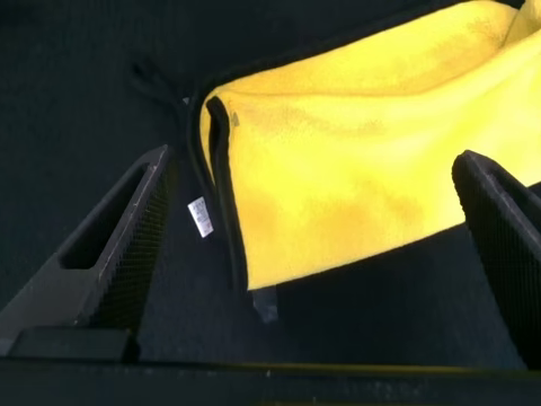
nearest pick (the point at (87, 261), the point at (377, 200)) ... The point at (87, 261).
real distance the small white tag @ (201, 217) to the yellow towel @ (367, 158) ... 117 millimeters.
the yellow towel @ (367, 158) depth value ... 238 millimeters.
the small white tag @ (201, 217) depth ... 243 millimeters.
Distance (the point at (111, 45), the point at (357, 268)) ... 227 millimeters.
distance from the point at (87, 261) to the point at (256, 354) ... 183 millimeters.
the point at (357, 268) depth ... 258 millimeters.
